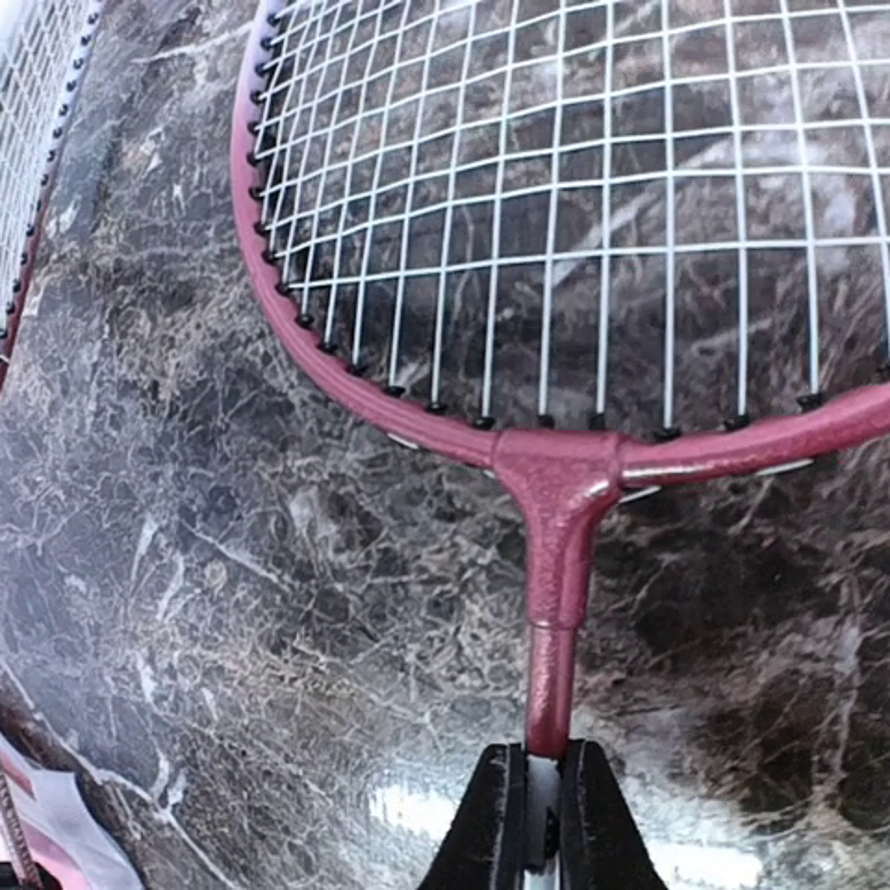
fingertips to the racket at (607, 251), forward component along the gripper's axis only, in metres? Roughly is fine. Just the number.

0.05

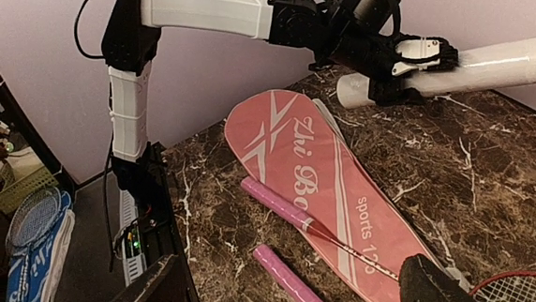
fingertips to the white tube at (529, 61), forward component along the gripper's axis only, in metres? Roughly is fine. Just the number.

0.28

